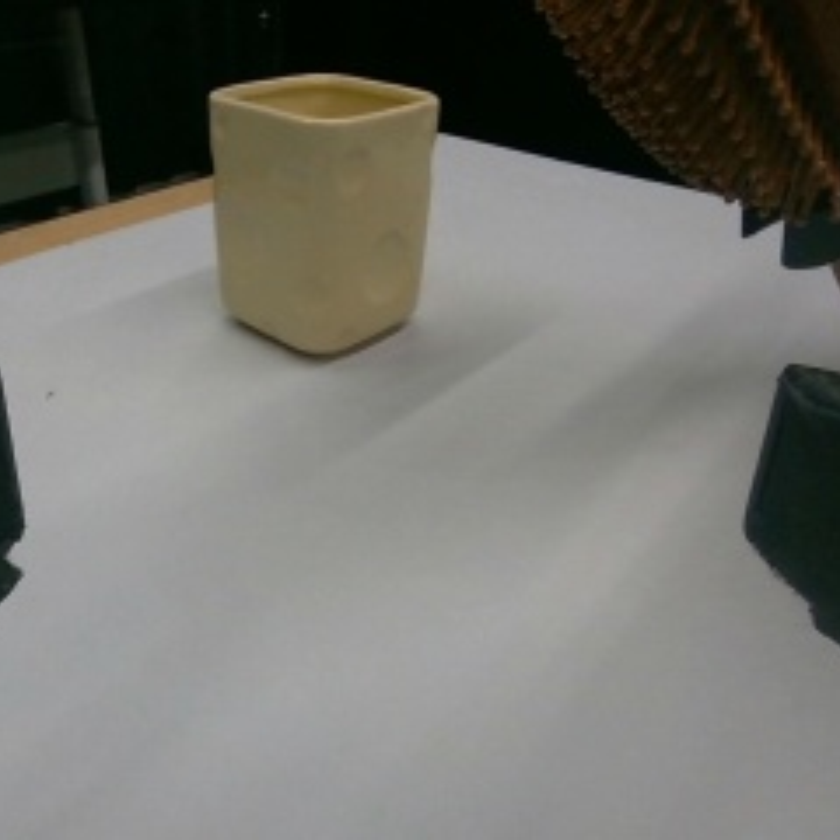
The cup is roughly 99 mm across.
